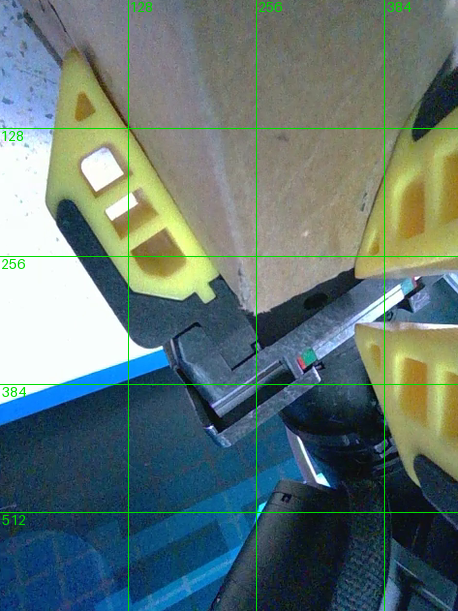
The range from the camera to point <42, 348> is 355mm.
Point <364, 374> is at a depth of 116mm.
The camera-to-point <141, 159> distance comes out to 86mm.
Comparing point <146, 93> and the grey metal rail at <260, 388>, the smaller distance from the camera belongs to point <146, 93>.
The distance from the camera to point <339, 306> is 97mm.
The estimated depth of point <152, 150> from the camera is 80mm.
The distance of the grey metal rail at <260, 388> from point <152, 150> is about 66mm.
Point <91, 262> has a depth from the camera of 85mm.
